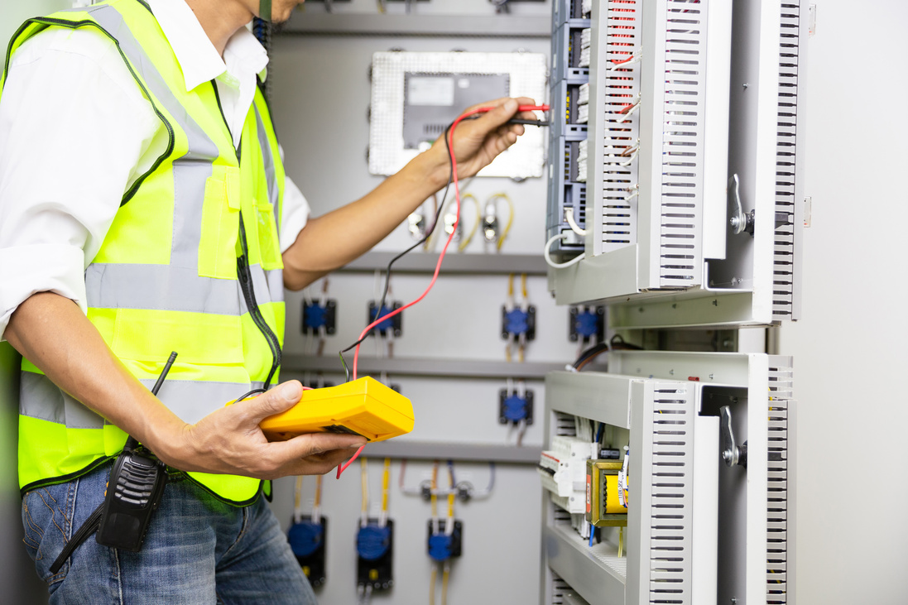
Q1. What is the real-world size of the two-way radio at its longest?
1) 23.0 centimetres 2) 12.8 centimetres 3) 41.2 centimetres
A1. 1

Q2. the depth at the yellow multimeter?
1) 75.0 centimetres 2) 37.4 centimetres
A2. 1

Q3. What's the distance between the yellow multimeter seen at (344,412) and the two-way radio seen at (124,496)?
1) 24.6 centimetres 2) 12.3 centimetres
A3. 1

